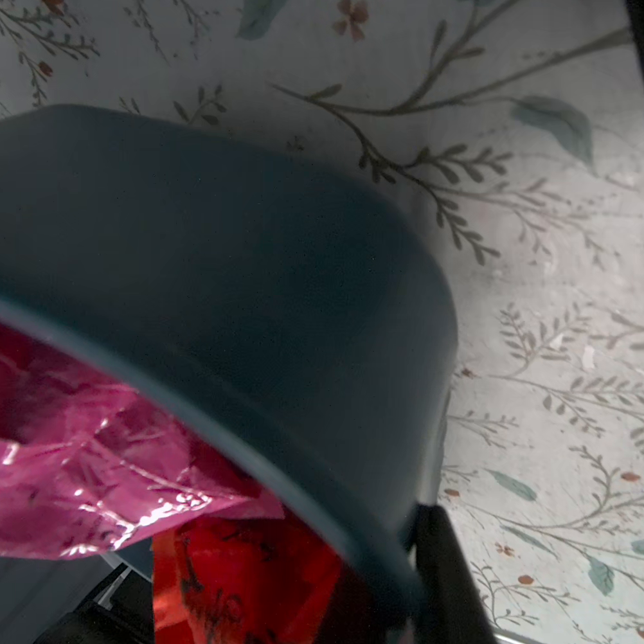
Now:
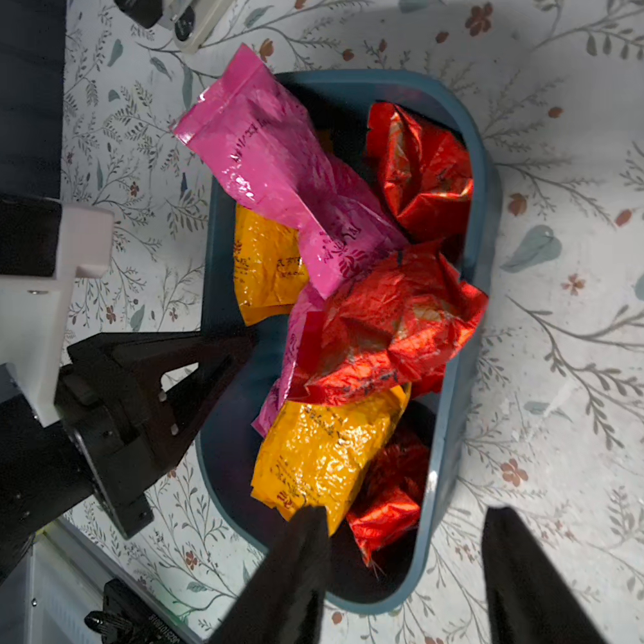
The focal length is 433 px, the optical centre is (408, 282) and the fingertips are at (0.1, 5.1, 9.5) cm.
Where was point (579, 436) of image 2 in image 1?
[441, 259]
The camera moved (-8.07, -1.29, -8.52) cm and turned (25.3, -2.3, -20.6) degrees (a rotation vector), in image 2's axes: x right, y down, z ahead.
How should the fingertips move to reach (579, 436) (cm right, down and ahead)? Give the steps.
Same point in image 1: (441, 259)
Lens distortion: small
Corrected for the turn = (441, 259) rotated by (-25.3, 2.3, 20.6) degrees = (432, 473)
Disparity in x = 432 - 579 = -147 px
Pixels from centre = 432 - 408 = 24 px
Depth = (focal length · move right - pixels from centre · move ahead) / disparity = (433 · (-8.07) - 24 · (-8.52)) / (-147) = (-3494.31 - (-204.48)) / (-147) = -3289.83 / (-147) = 22.4 cm
Right of the camera ≈ 8.9 cm
Down from the camera ≈ 7.5 cm
From the fingertips = (right, down, depth) - fingertips = (8.9, 7.5, 22.4) - (0.1, 5.1, 9.5) = (8.8, 2.4, 12.9) cm
Would the fingertips close on that exact spot? no
